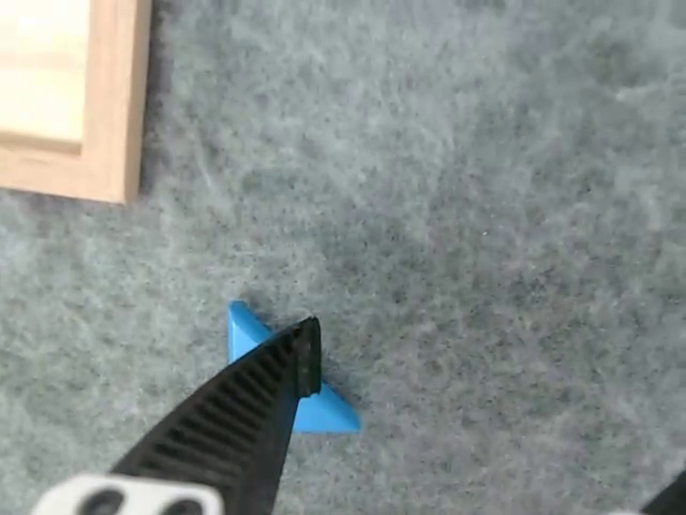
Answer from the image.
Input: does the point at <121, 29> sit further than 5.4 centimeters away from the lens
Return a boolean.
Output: true
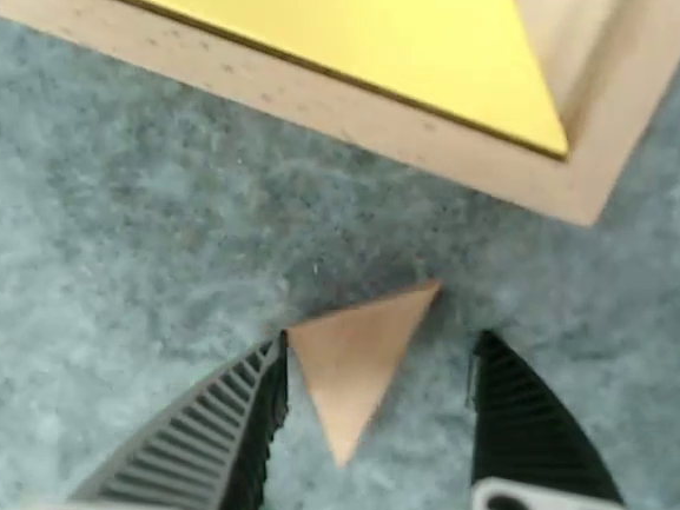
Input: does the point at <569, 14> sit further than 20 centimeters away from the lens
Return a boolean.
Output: false
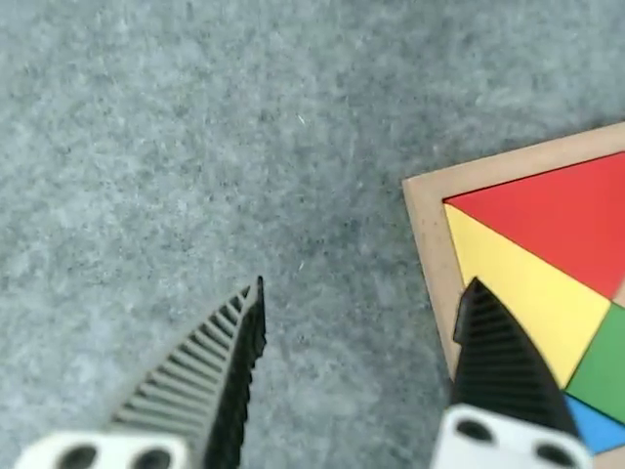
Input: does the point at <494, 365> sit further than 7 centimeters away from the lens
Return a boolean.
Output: true
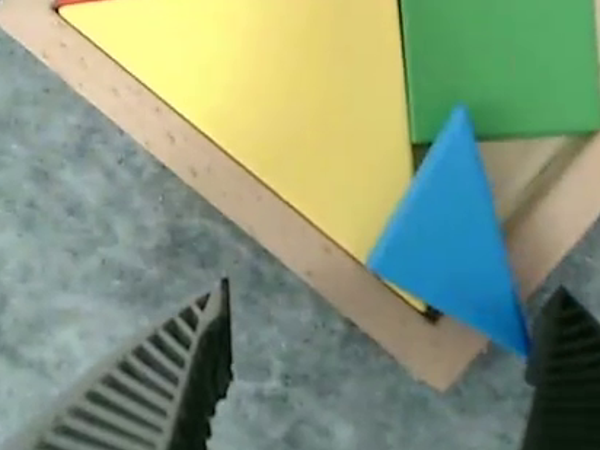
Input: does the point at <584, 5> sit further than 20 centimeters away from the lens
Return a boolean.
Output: false
